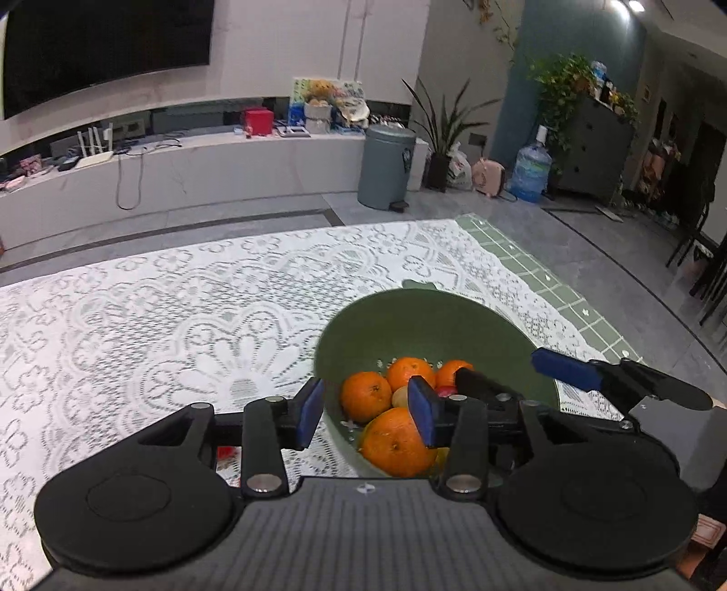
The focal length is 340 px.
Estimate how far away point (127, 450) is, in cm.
6.0
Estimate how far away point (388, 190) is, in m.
1.614
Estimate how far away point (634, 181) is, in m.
3.214
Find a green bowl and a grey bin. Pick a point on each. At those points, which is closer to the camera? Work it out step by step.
Green bowl: pixel (425, 323), depth ≈ 33.1 cm
Grey bin: pixel (390, 146), depth ≈ 146.3 cm
Compare the depths: 33.1 < 146.3
Closer to the camera: green bowl
